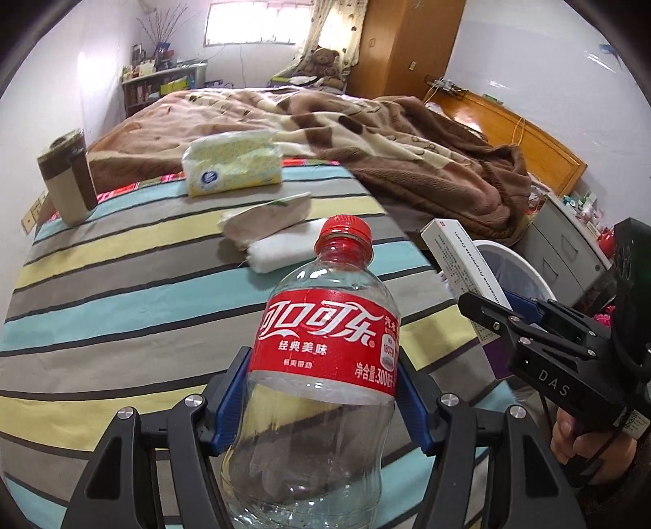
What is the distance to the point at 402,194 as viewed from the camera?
51.7 cm

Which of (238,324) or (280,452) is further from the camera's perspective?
(238,324)

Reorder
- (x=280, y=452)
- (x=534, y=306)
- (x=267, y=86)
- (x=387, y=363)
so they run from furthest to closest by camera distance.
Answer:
1. (x=267, y=86)
2. (x=534, y=306)
3. (x=387, y=363)
4. (x=280, y=452)

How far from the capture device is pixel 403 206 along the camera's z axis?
54.0 cm

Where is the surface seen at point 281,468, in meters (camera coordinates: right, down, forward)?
(-0.014, 0.062, 0.067)

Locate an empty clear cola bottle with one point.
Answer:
(326, 346)

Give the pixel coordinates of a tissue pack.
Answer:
(232,167)

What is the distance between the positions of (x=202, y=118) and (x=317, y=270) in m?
0.910

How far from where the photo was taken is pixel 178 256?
22.6 centimetres

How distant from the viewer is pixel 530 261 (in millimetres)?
788

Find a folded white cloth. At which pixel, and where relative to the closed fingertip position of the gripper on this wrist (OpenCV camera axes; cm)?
(281, 248), offset (-3.8, -6.8, 9.4)

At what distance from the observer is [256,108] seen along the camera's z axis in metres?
0.786

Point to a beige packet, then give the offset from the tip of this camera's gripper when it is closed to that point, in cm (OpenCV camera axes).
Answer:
(269, 216), offset (-5.0, -9.9, 9.4)

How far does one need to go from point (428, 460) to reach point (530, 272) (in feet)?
1.225

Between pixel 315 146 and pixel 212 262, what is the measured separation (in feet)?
1.610

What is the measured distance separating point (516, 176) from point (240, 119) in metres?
1.020

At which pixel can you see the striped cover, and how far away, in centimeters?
[122, 285], 19.1 centimeters

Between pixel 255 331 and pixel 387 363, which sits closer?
pixel 387 363

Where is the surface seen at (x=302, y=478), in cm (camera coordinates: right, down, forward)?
(-0.7, 6.5, 6.5)

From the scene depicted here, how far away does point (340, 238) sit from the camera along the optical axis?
126 mm

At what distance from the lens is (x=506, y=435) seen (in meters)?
0.053

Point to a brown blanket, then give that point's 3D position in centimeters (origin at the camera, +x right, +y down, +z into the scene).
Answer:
(407, 143), at (30.6, -51.8, 76.8)

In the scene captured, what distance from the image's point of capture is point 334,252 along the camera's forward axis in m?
0.124
